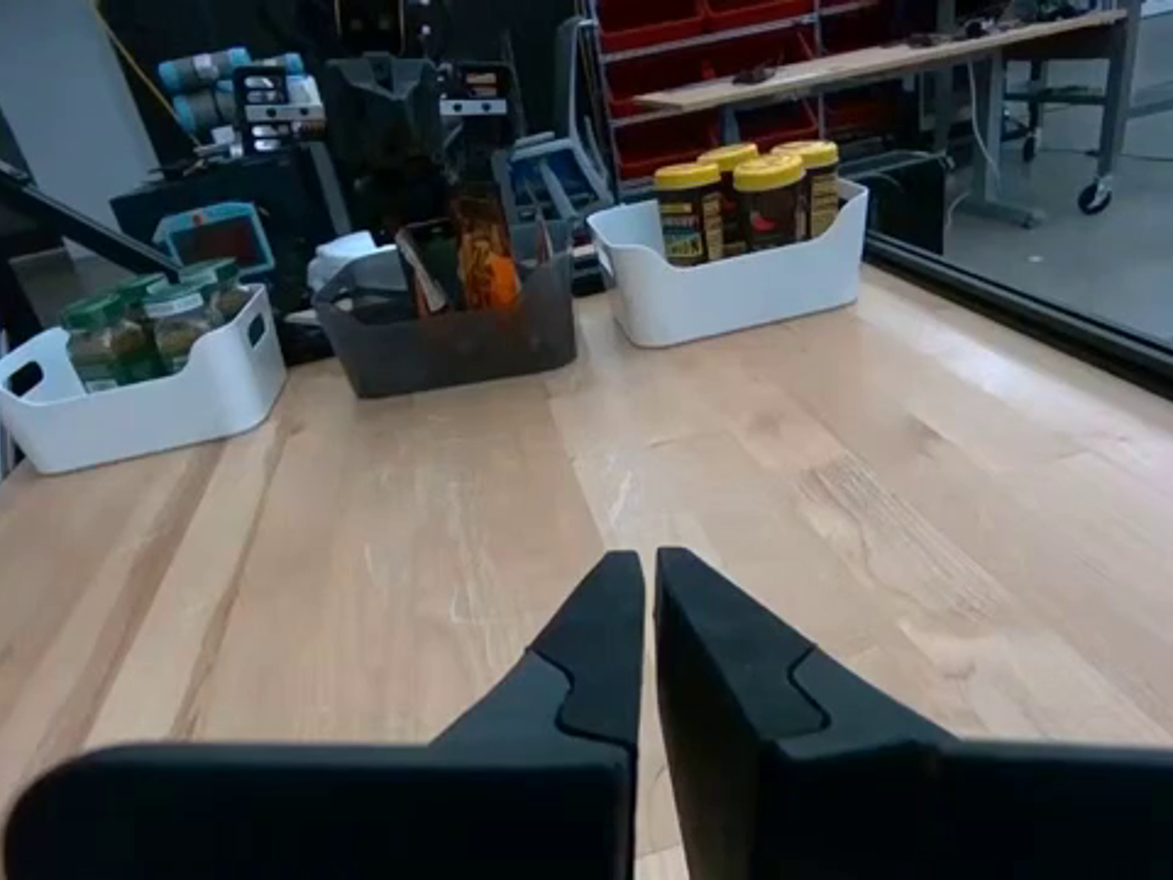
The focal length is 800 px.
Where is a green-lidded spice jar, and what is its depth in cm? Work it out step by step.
Pixel: (111, 350)
Edge pixels: (93, 296), (122, 384)
Apparent size = sqrt((122 - 93)^2 + (384 - 296)^2) = 93 px
True size ≈ 6.9 cm
Depth = focal length * true size / apparent size = 800 * 6.9 / 93 = 59.4 cm
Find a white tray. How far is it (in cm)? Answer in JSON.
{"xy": [729, 294], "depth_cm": 57.7}
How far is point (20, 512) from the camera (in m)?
0.547
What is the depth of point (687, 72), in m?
4.080
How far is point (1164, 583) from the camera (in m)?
0.296
